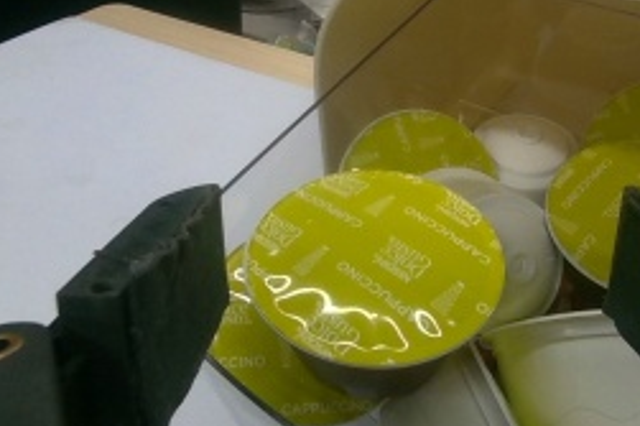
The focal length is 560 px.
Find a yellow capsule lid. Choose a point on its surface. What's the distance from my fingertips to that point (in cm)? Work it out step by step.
Where the fingertips would meet: pixel (409, 221), depth: about 11.2 cm
Yellow capsule lid: pixel (376, 264), depth: about 11.2 cm
Forward = object depth - fingertip depth = 11.2 - 11.2 = 0.0 cm
Right of the fingertips: about -0.7 cm
Down from the fingertips: about 0.9 cm
Total distance = sqrt(forward^2 + right^2 + down^2) = sqrt(0.0^2 + (-0.7)^2 + 0.9^2) = 1.1 cm
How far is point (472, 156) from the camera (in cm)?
17.3
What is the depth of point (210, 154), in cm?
40.4
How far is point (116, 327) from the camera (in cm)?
6.3
